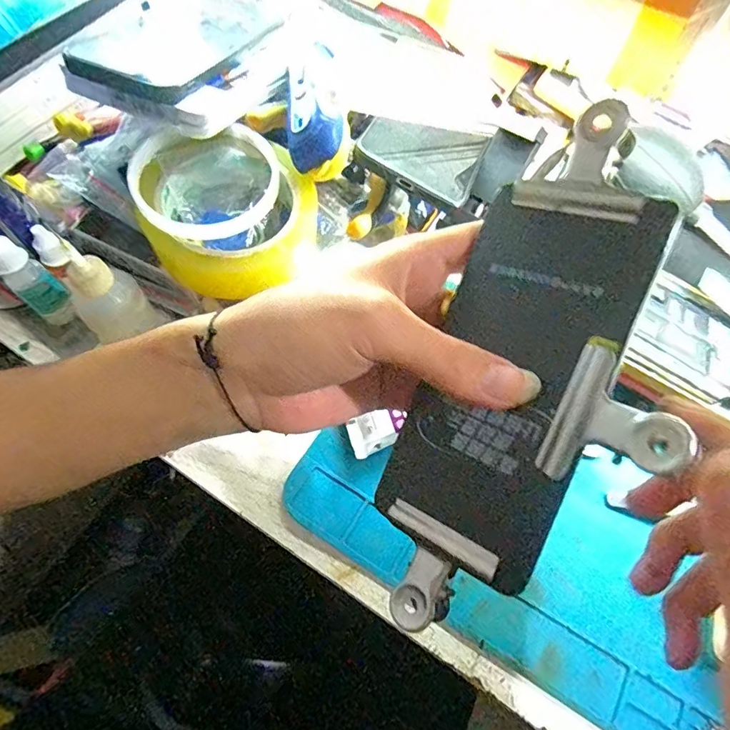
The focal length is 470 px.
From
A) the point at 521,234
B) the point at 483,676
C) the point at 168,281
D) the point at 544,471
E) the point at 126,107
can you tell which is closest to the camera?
the point at 544,471

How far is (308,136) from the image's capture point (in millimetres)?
266

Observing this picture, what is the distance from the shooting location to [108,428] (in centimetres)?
24.9

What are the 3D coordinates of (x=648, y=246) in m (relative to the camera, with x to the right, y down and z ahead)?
(0.104, -0.044, 0.173)

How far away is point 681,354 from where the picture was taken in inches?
11.62

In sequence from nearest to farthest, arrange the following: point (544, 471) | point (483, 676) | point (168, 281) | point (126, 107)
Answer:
point (544, 471) < point (483, 676) < point (126, 107) < point (168, 281)

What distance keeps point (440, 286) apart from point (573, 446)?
9.3cm

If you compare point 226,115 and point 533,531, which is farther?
point 226,115

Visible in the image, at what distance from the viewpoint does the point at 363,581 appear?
10.12 inches

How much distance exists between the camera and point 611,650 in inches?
9.61

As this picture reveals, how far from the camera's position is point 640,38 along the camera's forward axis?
0.208m

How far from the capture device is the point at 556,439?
177 millimetres

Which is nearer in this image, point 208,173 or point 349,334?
point 349,334

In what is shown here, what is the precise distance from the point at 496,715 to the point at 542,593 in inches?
34.71

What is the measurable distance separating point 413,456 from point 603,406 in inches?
3.20

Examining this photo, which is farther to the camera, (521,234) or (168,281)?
(168,281)

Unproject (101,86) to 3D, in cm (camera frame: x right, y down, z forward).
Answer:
(-15.1, -16.0, 27.0)

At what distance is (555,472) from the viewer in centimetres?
17.5

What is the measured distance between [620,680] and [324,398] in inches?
8.18

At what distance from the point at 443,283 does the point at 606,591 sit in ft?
0.624

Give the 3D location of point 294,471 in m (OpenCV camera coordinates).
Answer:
(-0.042, 0.063, 0.279)

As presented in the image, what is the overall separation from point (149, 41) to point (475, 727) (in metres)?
1.185

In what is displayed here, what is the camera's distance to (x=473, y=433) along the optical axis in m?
0.197
